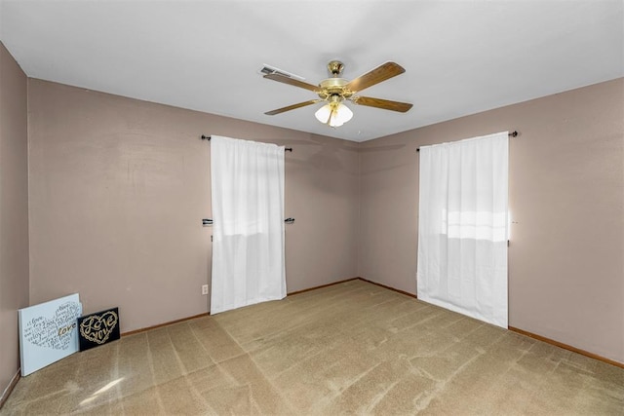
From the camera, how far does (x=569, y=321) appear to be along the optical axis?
8.63ft

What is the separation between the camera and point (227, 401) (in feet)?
6.32

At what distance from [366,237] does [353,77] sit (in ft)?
10.00

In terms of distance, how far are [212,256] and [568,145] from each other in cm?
396

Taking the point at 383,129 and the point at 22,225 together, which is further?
the point at 383,129

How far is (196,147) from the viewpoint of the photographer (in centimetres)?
327

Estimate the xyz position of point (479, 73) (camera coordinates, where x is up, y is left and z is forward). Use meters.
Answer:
(1.13, -1.40, 2.30)

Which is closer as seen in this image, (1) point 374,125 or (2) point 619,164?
(2) point 619,164

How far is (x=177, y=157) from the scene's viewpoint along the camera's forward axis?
314 centimetres

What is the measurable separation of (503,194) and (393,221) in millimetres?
1577

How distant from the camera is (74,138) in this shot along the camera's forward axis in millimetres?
2584

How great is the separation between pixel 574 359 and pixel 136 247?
14.3ft

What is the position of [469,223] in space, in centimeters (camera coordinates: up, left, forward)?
(-19, -194, 337)

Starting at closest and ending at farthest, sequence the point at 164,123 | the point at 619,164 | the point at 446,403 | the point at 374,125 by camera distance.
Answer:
the point at 446,403 → the point at 619,164 → the point at 164,123 → the point at 374,125

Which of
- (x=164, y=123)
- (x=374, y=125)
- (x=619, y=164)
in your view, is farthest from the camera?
(x=374, y=125)

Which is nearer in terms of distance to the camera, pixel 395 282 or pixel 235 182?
pixel 235 182

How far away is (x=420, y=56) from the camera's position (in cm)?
202

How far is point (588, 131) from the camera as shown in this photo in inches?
99.4

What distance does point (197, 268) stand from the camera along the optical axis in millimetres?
3303

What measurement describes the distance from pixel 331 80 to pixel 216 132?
206cm

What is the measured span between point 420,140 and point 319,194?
170cm

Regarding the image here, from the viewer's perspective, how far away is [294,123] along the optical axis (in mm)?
3771

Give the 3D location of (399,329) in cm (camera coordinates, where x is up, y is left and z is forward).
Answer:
(-134, -96, 301)
